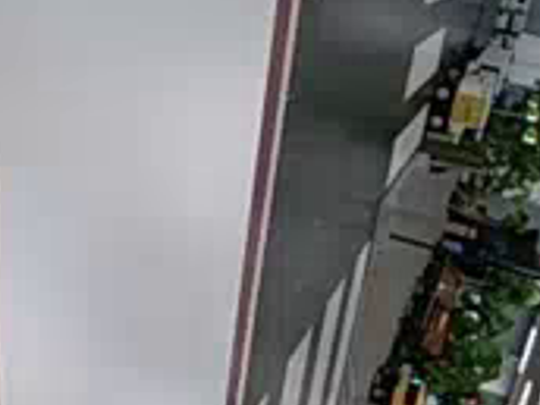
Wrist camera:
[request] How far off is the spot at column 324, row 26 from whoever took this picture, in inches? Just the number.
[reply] 148.9
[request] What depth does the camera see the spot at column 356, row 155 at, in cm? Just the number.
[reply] 544.8
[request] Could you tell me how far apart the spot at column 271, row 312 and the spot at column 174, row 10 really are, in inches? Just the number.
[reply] 153.6
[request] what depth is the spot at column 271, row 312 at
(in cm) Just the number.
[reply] 430.7
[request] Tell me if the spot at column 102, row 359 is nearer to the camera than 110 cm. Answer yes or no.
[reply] yes
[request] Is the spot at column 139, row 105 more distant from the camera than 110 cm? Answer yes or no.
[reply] no
